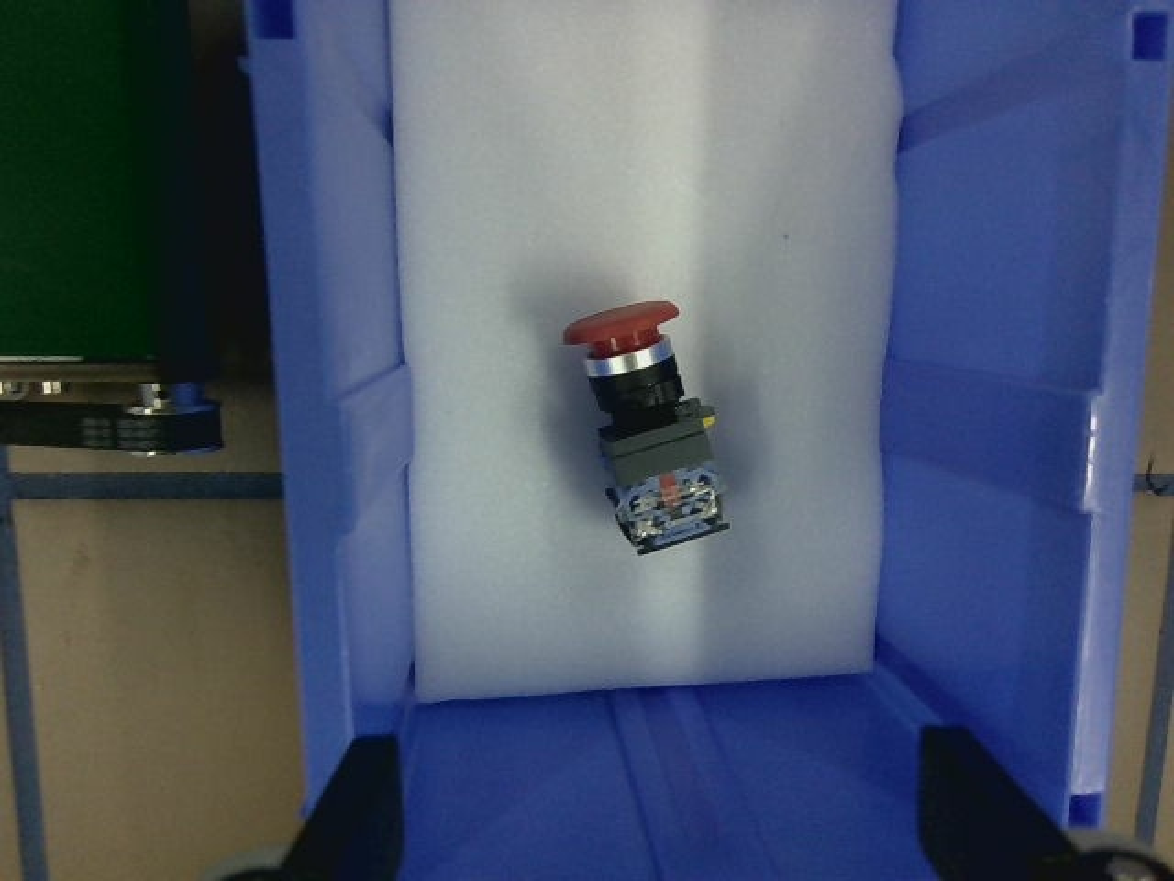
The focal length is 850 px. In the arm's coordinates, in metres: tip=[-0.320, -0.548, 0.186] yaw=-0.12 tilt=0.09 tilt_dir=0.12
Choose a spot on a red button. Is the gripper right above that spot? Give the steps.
Red button: at (641, 430)
Spot straight below the gripper: (586, 564)
Gap right in the picture: about 0.017 m
Gap up in the picture: about 0.050 m
Picture right, in the arm's axes = (cos(yaw), sin(yaw)) = (cos(-0.12), sin(-0.12)) = (0.993, -0.120)
Picture up, in the arm's axes = (-sin(yaw), cos(yaw)) = (0.120, 0.993)
Move = gap right * picture right + gap up * picture up = 0.017 * (0.993, -0.120) + 0.050 * (0.120, 0.993) = (0.023, 0.048) m
New position = tip + move = (-0.320, -0.548) + (0.023, 0.048) = (-0.297, -0.500) m
Distance to move = sqrt(0.023^2 + 0.048^2) = 0.053 m
Lined up (within 0.02 m)? 0.053 >= 0.02, so no
